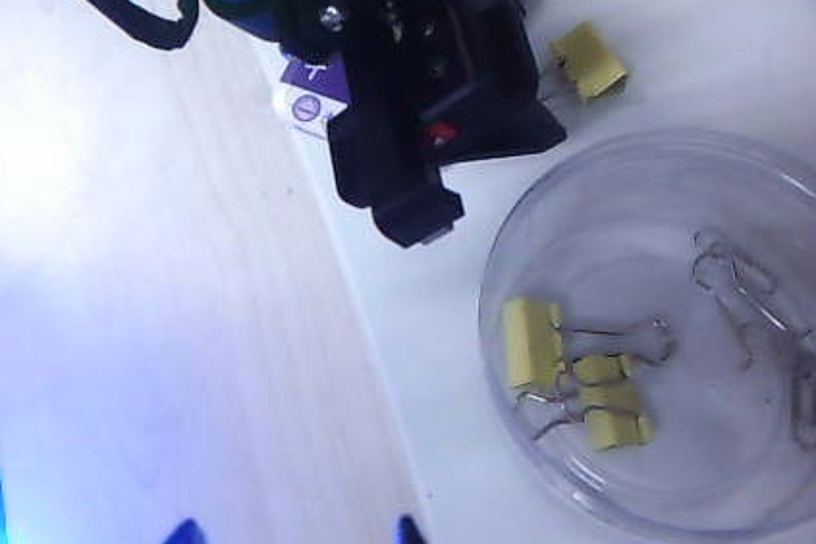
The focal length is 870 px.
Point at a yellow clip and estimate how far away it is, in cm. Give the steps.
Position in the image: (589, 60)
Endpoints: (569, 33), (610, 92)
Apparent span = sqrt((610 - 569)**2 + (92 - 33)**2) = 72 px
True span ~ 2.6 cm
Depth = focal length * true span / apparent span = 870 * 2.6 / 72 = 31.4 cm
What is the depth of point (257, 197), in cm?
37.2
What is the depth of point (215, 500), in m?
0.326
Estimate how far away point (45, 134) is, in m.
0.400
